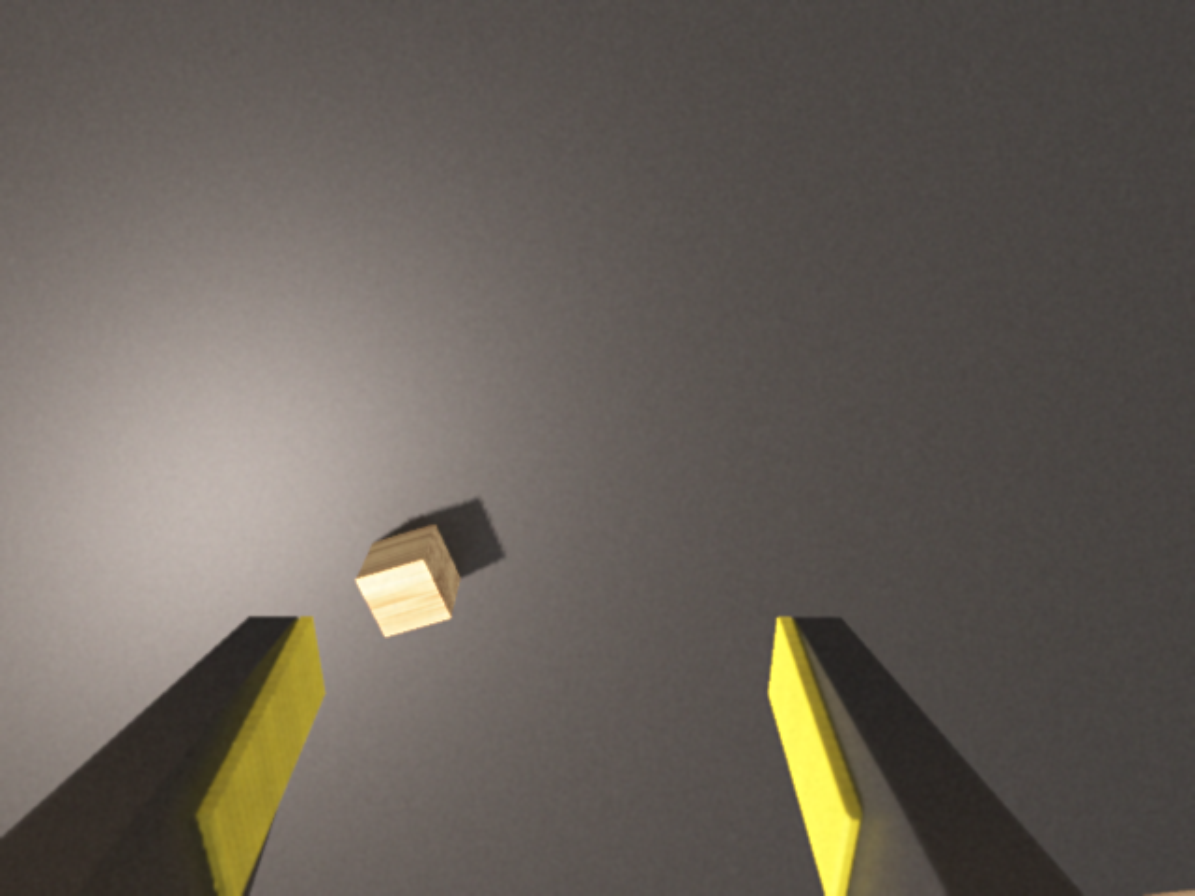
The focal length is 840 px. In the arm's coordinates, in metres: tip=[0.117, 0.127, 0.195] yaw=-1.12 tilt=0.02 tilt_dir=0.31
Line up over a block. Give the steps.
Block: pixel (409, 581)
Spot straight below the gripper: (574, 265)
Offset right in the picture ≈ -0.075 m
Offset up in the picture ≈ -0.139 m
Picture right, in the arm's axes = (cos(yaw), sin(yaw)) = (cos(-1.12), sin(-1.12)) = (0.436, -0.900)
Picture up, in the arm's axes = (-sin(yaw), cos(yaw)) = (0.900, 0.436)
Move = offset right × picture right + offset up × picture up = -0.075 × (0.436, -0.900) + (-0.139) × (0.900, 0.436) = (-0.158, 0.007) m
Goal = tip + move = (0.117, 0.127) + (-0.158, 0.007) = (-0.041, 0.134) m
Length of the move = √((-0.158)² + 0.007²) = 0.158 m
Lined up before the move (within 0.02 m)? 0.158 ≥ 0.02, so no
